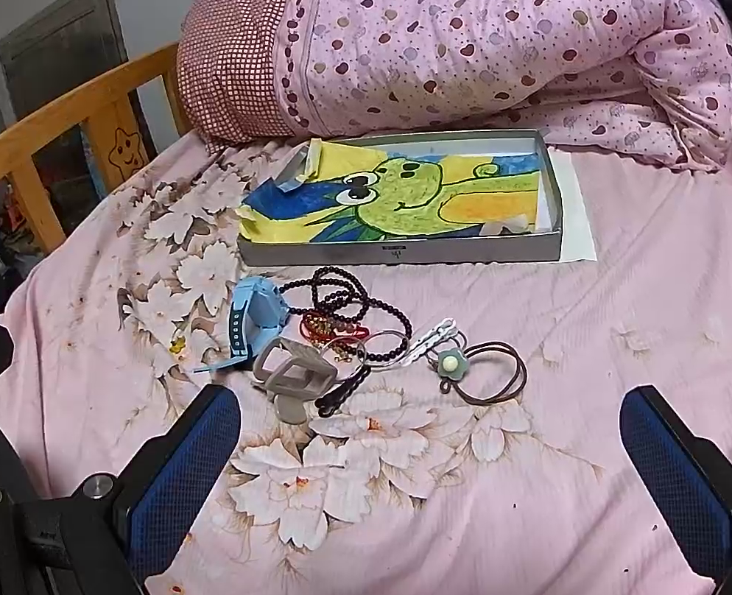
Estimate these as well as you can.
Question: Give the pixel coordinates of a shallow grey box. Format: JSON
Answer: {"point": [398, 254]}

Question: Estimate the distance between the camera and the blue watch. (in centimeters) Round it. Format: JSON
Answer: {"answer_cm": 42}

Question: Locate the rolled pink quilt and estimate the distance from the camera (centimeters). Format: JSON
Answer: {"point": [476, 40], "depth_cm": 51}

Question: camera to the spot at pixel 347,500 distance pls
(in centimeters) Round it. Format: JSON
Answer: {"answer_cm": 28}

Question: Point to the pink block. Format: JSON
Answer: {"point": null}

